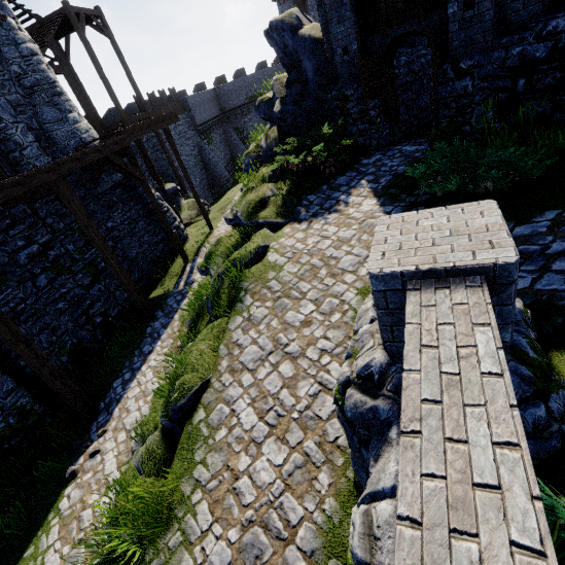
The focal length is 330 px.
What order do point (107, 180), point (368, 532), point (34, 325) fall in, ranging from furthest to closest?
point (107, 180)
point (34, 325)
point (368, 532)

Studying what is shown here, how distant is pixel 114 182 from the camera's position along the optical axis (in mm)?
14509

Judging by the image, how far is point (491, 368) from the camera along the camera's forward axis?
5.57ft

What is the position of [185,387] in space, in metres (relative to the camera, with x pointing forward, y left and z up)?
(6.05, 1.79, -1.94)

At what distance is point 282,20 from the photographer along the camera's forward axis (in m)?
12.0

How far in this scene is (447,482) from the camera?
4.40ft

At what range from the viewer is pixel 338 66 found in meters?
10.8

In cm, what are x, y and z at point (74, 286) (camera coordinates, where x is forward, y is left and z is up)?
(1157, 735, -14)

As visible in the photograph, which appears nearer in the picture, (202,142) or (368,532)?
(368,532)

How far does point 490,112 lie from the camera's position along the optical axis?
308 inches

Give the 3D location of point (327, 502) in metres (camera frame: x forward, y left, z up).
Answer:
(4.11, -0.57, -2.78)

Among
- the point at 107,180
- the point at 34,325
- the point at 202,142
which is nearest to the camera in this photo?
the point at 34,325

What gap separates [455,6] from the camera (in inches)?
298

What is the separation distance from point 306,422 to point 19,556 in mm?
6359

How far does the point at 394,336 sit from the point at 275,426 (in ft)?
9.97

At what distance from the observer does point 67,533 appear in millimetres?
6194

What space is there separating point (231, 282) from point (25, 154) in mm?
10178

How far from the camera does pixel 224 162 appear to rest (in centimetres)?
3800

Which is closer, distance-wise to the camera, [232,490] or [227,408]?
[232,490]

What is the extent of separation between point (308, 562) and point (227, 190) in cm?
3218

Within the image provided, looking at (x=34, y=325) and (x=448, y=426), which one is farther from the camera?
(x=34, y=325)

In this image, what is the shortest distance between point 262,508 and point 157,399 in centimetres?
518

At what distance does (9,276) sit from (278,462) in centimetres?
1013
